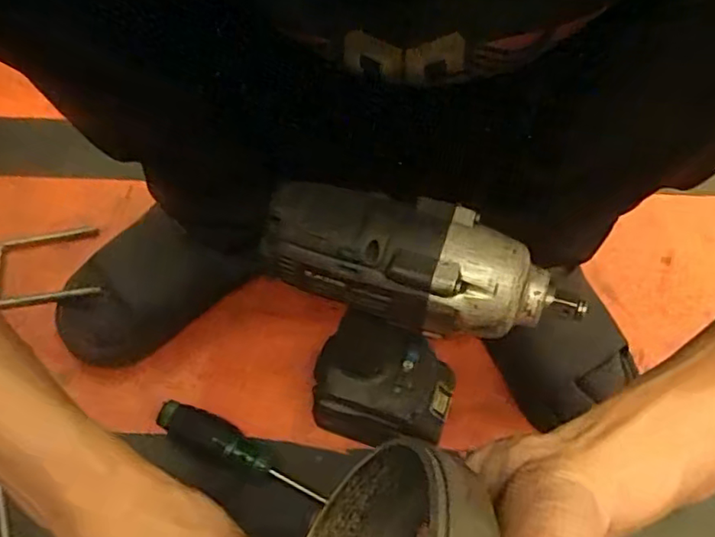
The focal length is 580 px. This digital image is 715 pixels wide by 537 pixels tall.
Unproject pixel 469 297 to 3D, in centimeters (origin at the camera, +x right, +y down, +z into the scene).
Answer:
(6.0, 1.6, 30.7)

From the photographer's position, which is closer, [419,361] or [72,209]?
[419,361]

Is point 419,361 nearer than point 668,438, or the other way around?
point 668,438

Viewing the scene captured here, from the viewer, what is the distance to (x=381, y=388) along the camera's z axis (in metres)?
0.457

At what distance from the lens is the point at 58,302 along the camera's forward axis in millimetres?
520

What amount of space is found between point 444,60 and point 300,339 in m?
0.350

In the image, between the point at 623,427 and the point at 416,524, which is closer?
the point at 623,427

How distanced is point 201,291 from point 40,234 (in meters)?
0.198

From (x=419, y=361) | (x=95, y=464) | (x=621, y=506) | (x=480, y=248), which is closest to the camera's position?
(x=621, y=506)

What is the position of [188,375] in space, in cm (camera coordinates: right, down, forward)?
(-15.9, 10.1, 54.1)

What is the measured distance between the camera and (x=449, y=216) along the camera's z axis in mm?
324

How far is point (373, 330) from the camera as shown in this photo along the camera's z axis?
0.471 meters

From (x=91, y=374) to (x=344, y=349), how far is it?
24.1 centimetres

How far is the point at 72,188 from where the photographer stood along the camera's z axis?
0.638m

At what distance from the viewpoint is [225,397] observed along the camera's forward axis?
53.7 cm

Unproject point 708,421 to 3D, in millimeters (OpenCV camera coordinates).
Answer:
(150, 66, 247)

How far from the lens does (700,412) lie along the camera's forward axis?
250mm

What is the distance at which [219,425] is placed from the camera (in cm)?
49.2

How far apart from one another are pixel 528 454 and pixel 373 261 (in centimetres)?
12.5

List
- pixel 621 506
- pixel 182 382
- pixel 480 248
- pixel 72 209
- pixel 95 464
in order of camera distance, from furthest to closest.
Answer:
pixel 72 209 > pixel 182 382 > pixel 480 248 > pixel 95 464 > pixel 621 506

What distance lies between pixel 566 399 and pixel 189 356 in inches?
13.75

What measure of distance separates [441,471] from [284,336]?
14.06 inches

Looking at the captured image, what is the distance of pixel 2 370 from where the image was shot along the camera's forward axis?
0.258 meters
